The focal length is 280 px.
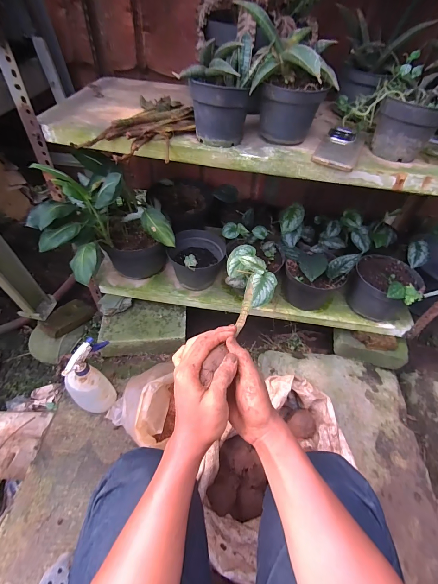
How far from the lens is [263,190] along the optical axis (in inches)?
42.88

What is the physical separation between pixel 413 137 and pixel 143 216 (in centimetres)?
59.7

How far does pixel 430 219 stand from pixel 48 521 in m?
1.546

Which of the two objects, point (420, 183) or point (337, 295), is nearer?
point (420, 183)

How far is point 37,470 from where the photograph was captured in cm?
69.3

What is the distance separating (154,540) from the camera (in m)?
0.306

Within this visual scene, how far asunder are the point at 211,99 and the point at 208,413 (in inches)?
18.95

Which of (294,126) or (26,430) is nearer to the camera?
(294,126)

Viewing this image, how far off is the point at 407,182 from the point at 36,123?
0.704 m

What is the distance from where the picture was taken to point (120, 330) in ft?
2.859

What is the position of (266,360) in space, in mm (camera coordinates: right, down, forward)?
(154, 220, 914)

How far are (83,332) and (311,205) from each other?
95.3cm

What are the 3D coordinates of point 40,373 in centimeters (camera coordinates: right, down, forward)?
(-57.5, 26.0, 91.5)

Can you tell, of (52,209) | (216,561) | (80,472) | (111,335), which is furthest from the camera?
(111,335)

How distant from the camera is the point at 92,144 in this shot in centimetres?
52.7

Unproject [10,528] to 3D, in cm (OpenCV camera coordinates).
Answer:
(-45.4, 51.4, 62.9)

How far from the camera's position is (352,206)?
3.342ft

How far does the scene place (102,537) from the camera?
0.360m

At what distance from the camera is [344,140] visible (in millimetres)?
565

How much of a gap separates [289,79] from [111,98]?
43.9 centimetres

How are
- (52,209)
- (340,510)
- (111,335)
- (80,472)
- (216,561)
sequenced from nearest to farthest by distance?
(340,510), (216,561), (52,209), (80,472), (111,335)

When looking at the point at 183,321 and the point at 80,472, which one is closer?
the point at 80,472

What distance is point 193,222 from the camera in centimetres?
97.7
